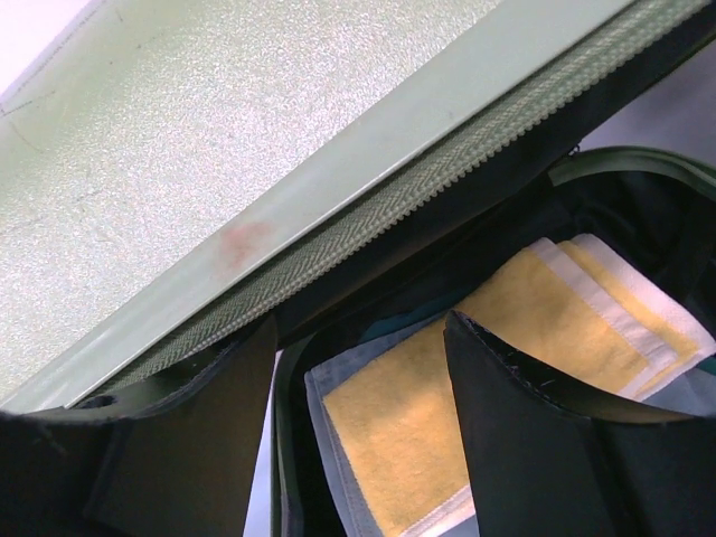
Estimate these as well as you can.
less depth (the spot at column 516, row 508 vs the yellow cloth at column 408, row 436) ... The spot at column 516, row 508
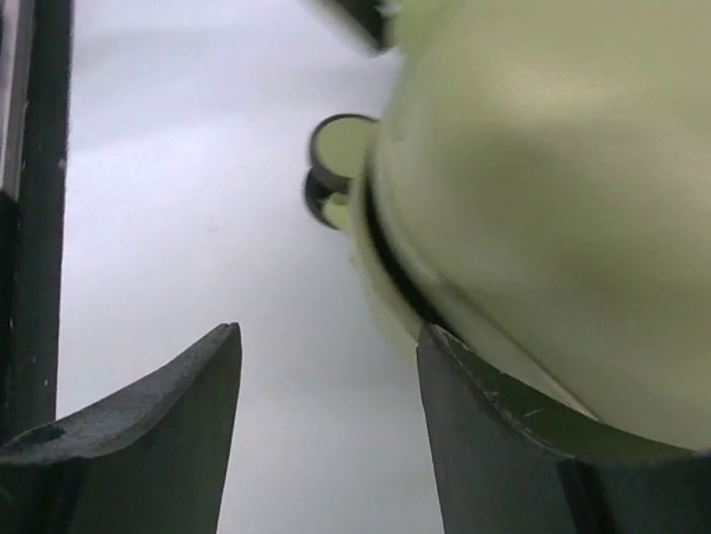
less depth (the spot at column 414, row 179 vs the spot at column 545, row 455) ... The spot at column 545, row 455
